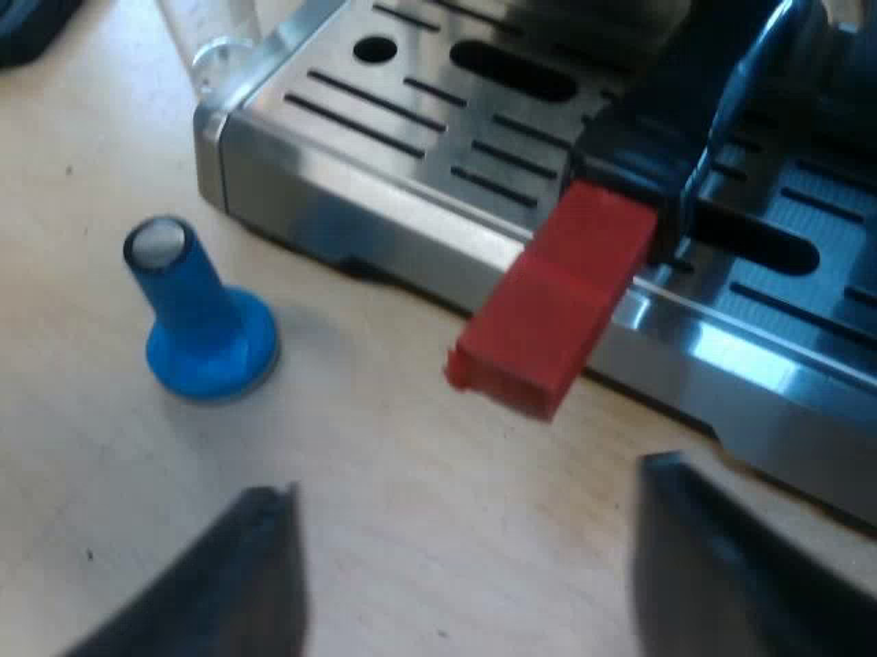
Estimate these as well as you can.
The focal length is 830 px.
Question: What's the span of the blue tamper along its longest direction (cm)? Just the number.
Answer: 7.2

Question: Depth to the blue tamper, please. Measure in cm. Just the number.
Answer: 30.9

